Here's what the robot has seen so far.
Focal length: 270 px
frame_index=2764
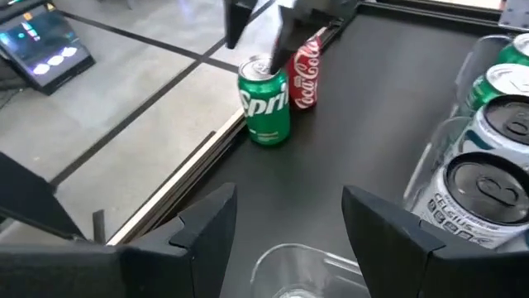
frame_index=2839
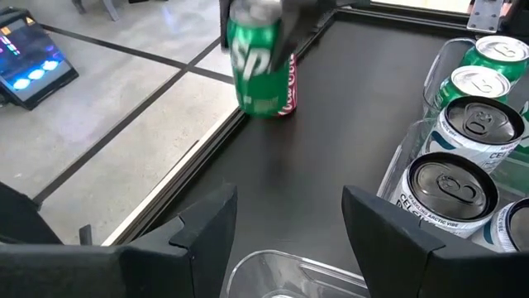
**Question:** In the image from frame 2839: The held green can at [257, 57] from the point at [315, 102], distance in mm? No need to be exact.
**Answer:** Looks like 258 mm.

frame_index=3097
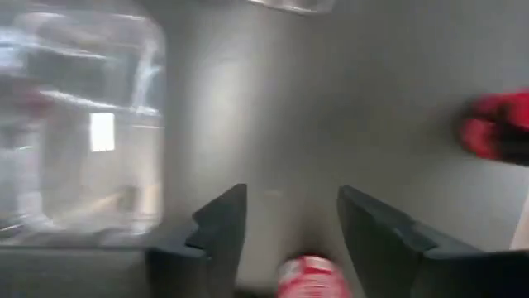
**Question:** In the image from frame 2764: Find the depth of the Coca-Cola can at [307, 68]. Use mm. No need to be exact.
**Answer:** I'd estimate 406 mm.

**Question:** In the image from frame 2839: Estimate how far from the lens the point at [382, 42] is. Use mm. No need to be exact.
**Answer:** 613 mm.

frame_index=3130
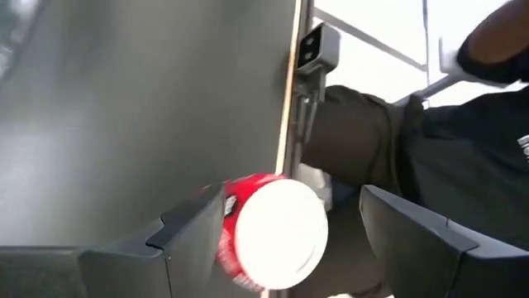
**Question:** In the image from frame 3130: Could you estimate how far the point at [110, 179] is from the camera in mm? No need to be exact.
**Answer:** 233 mm or so.

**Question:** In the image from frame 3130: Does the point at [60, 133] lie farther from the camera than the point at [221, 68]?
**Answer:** no

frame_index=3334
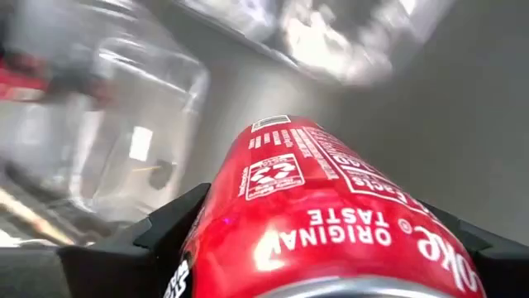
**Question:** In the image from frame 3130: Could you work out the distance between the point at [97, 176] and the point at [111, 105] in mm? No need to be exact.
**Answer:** Roughly 65 mm.

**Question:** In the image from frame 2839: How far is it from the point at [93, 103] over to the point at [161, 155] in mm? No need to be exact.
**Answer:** My estimate is 947 mm.

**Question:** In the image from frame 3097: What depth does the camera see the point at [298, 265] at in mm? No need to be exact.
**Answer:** 250 mm or so.

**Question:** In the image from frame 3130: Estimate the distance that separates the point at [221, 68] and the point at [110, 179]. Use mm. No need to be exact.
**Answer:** Looks like 162 mm.

